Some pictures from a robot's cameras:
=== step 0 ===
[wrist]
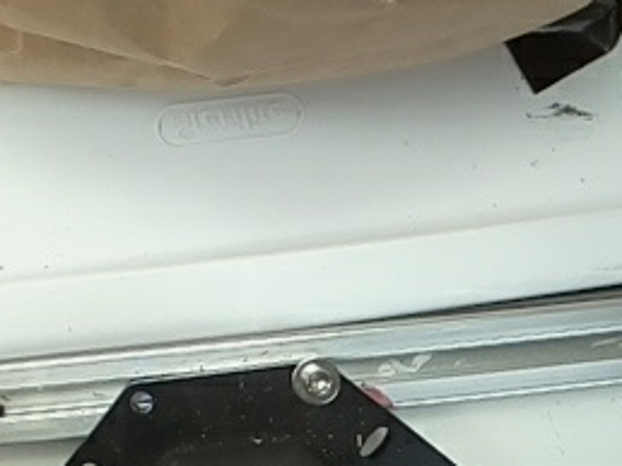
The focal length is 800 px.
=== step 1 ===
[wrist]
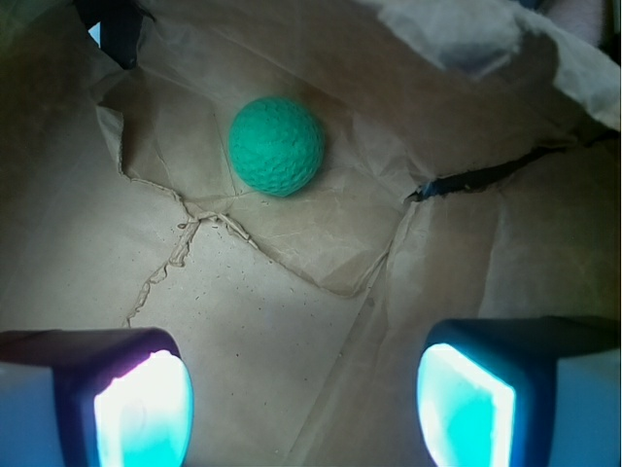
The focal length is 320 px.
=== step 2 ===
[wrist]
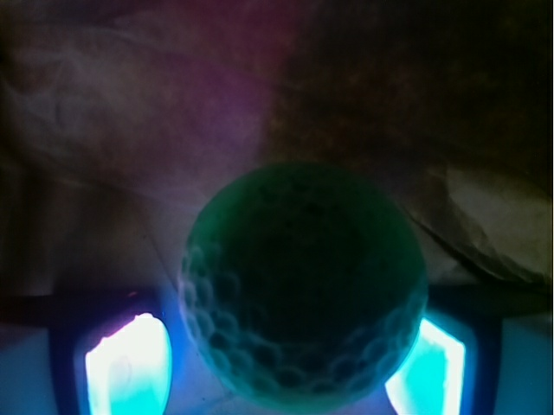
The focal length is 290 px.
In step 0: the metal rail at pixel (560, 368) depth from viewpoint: 0.297 m
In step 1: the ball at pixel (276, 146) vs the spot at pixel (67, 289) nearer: the ball at pixel (276, 146)
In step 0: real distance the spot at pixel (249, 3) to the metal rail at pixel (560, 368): 0.189 m
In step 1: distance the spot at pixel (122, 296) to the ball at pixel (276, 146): 0.098 m
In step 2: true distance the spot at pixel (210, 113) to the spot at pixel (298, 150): 0.023 m
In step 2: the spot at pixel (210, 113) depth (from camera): 0.068 m
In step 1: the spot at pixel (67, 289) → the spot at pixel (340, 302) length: 0.127 m
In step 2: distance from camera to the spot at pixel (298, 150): 0.068 m
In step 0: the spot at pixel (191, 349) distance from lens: 0.277 m
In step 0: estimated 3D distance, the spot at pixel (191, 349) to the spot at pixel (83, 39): 0.125 m
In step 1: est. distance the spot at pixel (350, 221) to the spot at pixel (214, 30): 0.099 m
